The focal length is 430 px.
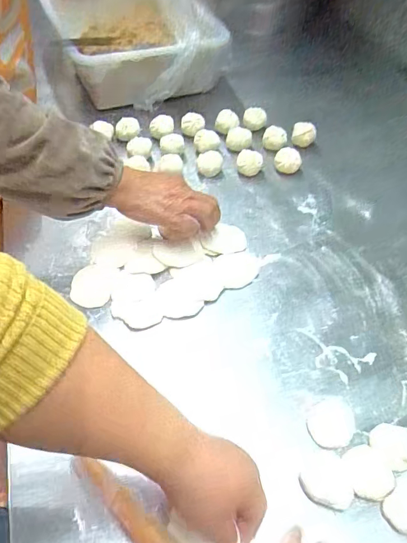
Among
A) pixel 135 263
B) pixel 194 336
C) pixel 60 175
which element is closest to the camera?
pixel 60 175

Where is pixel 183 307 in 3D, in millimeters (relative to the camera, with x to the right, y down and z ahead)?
(-25, 43, 515)

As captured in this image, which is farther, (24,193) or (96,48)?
(96,48)

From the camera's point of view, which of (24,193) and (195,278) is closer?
(24,193)

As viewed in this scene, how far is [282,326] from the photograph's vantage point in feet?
1.655

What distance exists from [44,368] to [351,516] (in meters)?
0.309

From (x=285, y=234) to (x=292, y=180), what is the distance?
11.8cm

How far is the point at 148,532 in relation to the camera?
1.156ft

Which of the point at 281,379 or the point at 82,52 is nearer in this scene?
the point at 281,379

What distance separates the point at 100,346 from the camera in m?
0.278

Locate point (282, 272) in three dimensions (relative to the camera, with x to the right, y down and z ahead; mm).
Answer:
(102, 2, 556)

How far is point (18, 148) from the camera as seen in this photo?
0.407 meters

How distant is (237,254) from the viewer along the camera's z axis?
1.859 ft

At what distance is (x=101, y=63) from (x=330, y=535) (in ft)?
2.321

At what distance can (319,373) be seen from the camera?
0.470m

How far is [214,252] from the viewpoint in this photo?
566 mm

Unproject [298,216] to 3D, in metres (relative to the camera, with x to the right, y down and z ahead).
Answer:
(0.137, -0.079, 0.618)

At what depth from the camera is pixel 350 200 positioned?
647mm

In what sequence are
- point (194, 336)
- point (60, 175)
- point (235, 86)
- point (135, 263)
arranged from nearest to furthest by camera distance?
point (60, 175)
point (194, 336)
point (135, 263)
point (235, 86)

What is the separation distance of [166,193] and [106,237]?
4.97 inches

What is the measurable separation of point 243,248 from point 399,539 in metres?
0.351

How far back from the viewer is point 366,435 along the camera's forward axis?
16.73 inches

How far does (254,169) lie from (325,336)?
289mm
